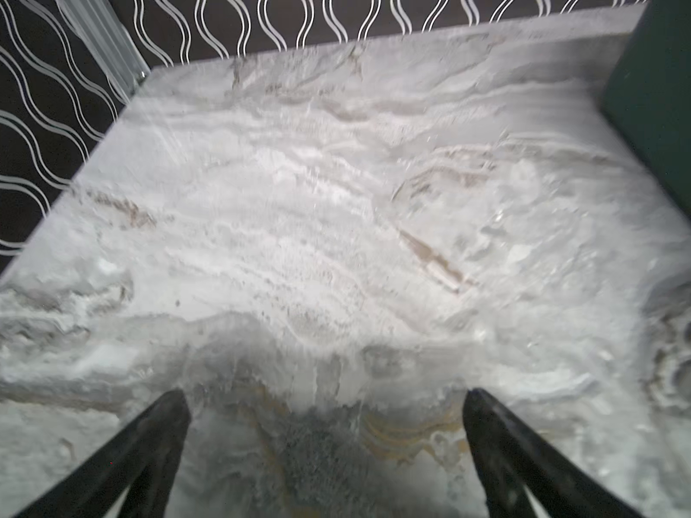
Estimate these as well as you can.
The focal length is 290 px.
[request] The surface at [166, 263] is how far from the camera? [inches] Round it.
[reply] ~7 in.
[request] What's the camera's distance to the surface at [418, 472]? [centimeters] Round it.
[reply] ~12 cm.
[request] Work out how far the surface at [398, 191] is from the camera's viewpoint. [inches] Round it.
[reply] ~8 in.
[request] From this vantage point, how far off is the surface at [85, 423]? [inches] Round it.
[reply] ~5 in.
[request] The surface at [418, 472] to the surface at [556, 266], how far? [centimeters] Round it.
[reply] ~12 cm.
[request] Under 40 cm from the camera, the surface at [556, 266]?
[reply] Yes.
